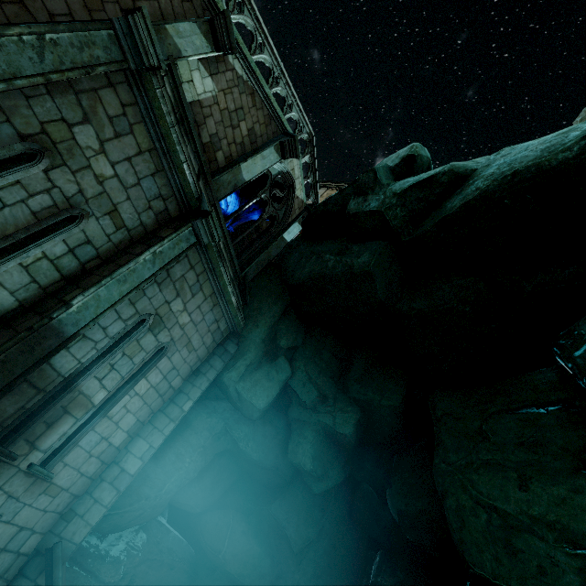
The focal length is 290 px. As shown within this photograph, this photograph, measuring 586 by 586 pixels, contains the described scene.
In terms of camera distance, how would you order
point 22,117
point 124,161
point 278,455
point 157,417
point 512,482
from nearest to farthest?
point 22,117 → point 124,161 → point 512,482 → point 157,417 → point 278,455

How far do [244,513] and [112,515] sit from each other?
216 inches

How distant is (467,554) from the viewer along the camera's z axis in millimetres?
6035

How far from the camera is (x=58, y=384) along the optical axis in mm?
5109

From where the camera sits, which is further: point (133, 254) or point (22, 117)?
point (133, 254)

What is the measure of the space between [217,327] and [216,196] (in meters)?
3.69

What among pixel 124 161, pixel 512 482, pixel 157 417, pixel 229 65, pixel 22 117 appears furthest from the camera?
pixel 229 65

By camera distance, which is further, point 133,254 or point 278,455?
point 278,455

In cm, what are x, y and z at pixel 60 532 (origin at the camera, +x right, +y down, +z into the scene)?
(-448, 463, 566)

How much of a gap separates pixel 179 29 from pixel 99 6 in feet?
4.85

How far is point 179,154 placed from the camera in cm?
592

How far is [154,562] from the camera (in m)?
9.08

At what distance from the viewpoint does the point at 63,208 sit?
4.60 m

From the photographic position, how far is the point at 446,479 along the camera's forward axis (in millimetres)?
6941

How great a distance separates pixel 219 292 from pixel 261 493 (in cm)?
858

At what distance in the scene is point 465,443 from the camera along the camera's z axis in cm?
700

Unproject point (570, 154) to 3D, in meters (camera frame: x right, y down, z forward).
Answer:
(4.79, -2.39, 5.05)

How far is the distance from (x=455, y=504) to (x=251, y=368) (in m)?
5.90

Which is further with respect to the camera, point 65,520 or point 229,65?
point 229,65

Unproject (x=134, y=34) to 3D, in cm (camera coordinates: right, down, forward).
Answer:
(-227, -370, 420)

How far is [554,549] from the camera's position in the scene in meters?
4.72

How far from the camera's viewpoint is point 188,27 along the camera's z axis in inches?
247

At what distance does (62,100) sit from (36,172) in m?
1.14
